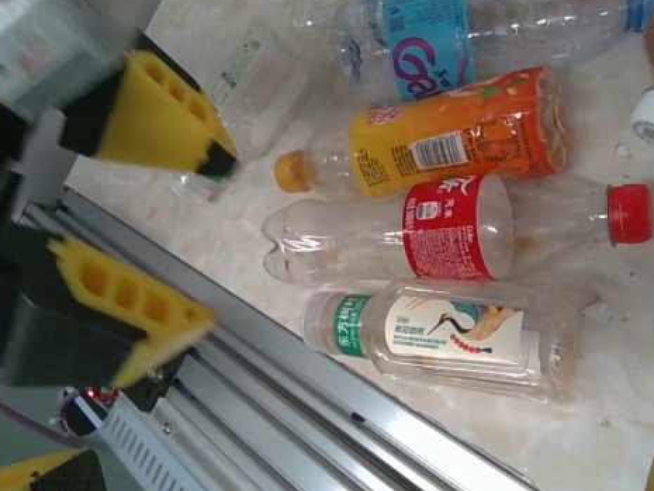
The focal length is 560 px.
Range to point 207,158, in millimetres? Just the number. 261
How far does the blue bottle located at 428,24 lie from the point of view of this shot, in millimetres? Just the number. 325
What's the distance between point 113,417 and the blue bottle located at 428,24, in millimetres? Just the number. 426
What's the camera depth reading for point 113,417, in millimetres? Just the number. 513
